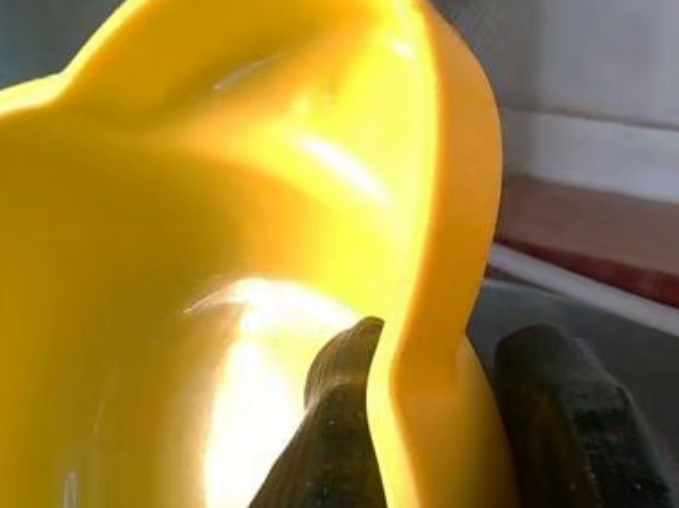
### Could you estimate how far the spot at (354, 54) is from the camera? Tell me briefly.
The spot at (354, 54) sits about 9.8 cm away.

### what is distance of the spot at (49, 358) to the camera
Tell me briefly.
Looks like 14.2 cm.

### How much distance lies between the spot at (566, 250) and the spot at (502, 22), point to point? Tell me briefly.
Looks like 11.8 cm.

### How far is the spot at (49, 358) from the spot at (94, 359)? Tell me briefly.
Estimated: 0.8 cm.

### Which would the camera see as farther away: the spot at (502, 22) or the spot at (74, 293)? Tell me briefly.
My answer is the spot at (502, 22).

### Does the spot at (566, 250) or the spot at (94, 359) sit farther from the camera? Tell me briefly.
The spot at (566, 250) is the more distant one.

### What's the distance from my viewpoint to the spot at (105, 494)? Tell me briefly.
About 14.2 cm.

